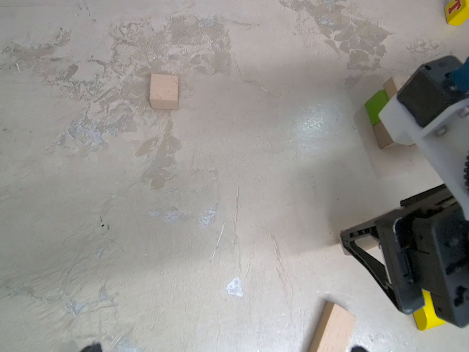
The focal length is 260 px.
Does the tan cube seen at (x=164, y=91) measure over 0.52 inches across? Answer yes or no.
Yes
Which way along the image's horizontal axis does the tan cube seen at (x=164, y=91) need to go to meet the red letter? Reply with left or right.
right
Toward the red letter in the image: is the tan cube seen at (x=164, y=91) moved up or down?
up
